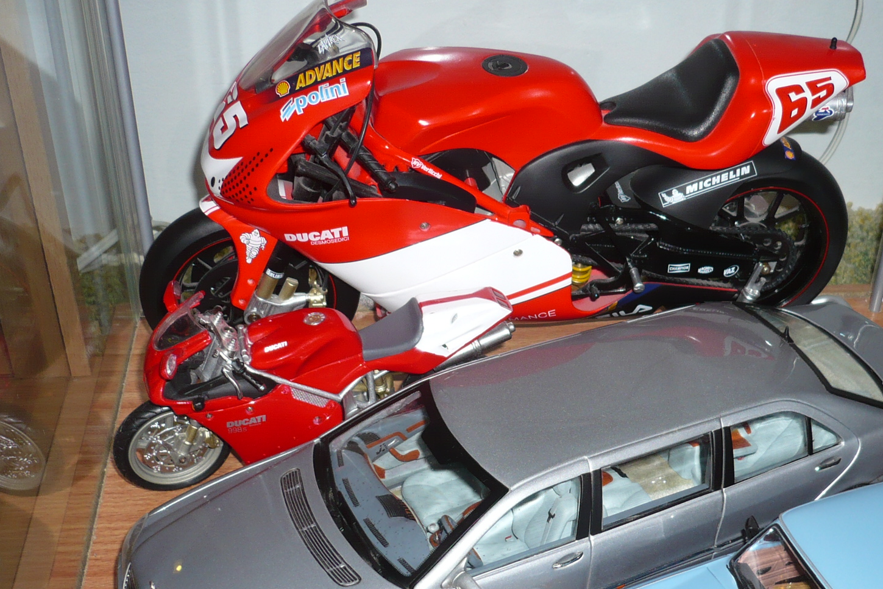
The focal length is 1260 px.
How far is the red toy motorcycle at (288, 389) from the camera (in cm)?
52.9
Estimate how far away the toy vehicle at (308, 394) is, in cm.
52.9
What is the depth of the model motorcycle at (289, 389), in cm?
52.9
